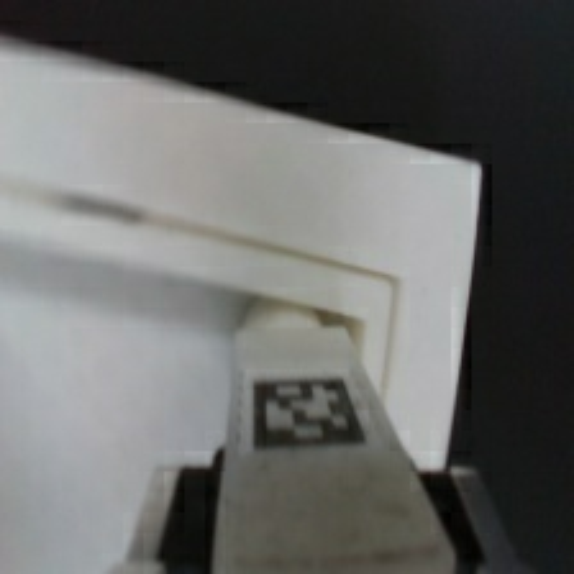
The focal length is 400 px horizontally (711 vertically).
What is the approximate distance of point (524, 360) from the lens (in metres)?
0.150

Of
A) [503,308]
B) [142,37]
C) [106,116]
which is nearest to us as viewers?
[106,116]

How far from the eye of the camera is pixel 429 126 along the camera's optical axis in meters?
0.138

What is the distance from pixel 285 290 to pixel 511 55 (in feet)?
0.304

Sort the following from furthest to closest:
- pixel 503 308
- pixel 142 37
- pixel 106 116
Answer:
pixel 503 308
pixel 142 37
pixel 106 116

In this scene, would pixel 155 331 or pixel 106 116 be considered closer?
pixel 106 116

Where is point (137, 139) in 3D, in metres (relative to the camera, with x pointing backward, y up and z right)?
(-0.103, 0.020, -0.039)

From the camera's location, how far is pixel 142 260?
0.349ft

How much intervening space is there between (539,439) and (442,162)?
86mm

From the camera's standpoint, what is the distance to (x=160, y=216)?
106 millimetres

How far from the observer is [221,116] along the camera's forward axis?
10.5cm

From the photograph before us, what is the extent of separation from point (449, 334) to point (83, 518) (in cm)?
12.5

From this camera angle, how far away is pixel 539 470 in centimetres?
15.6

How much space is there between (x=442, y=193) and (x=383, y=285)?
0.071ft

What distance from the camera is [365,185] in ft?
0.362

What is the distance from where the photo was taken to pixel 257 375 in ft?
0.284

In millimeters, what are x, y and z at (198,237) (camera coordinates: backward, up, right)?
(-107, 7, -25)

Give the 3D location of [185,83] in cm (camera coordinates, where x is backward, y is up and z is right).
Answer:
(-13.0, 3.6, -3.4)

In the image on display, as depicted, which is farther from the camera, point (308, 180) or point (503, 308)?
point (503, 308)

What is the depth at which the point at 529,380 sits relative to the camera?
15.1cm

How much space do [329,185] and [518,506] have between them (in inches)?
4.36

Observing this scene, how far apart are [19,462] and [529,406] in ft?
0.595
